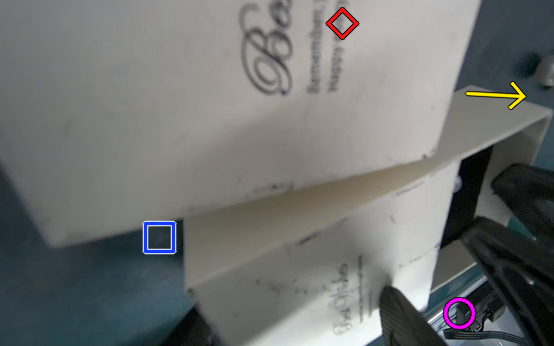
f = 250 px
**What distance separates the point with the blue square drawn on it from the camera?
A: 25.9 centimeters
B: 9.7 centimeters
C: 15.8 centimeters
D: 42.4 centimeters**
B

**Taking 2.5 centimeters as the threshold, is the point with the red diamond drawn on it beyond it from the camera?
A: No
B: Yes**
B

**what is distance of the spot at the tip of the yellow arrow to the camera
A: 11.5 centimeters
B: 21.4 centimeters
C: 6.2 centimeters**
A

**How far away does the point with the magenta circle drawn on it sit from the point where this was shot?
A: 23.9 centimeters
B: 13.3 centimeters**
A

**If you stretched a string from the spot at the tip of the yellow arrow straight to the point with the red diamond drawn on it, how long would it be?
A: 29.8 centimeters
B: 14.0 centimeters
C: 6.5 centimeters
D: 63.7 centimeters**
B

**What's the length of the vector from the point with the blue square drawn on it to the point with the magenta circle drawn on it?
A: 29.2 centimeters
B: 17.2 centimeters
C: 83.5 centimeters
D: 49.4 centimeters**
A

